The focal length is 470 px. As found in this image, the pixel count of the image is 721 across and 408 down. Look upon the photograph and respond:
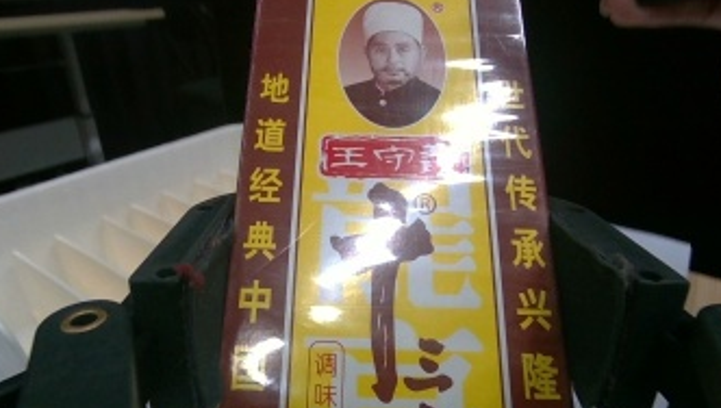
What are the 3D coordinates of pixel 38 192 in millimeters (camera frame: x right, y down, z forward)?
(-193, -7, 273)

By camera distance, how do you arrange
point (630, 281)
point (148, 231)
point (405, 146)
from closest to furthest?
point (630, 281) < point (405, 146) < point (148, 231)

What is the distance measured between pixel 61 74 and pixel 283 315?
7.068 feet

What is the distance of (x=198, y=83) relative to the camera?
2006mm

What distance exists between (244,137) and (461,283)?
0.146 feet

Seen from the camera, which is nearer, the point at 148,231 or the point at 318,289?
the point at 318,289

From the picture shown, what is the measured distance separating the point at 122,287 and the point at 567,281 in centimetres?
23.1

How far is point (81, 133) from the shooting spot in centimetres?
170.1

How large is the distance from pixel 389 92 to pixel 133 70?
250.6 centimetres

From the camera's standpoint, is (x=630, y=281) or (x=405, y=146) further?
(x=405, y=146)

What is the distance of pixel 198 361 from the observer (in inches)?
2.50

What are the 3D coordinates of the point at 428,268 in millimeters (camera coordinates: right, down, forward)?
(11, 10, 76)

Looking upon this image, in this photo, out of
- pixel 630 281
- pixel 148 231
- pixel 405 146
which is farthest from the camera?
pixel 148 231

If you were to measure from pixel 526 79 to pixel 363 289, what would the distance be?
51 mm

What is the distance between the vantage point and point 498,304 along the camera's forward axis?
0.074 meters

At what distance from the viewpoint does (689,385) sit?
60mm

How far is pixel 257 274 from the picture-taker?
7.4 cm

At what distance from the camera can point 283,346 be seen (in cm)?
7.0

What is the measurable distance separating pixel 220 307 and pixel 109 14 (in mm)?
1357

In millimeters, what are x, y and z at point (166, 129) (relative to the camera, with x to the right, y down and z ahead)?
(-1036, -399, 2473)

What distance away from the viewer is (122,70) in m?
2.207

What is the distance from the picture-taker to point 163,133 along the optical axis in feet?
8.116
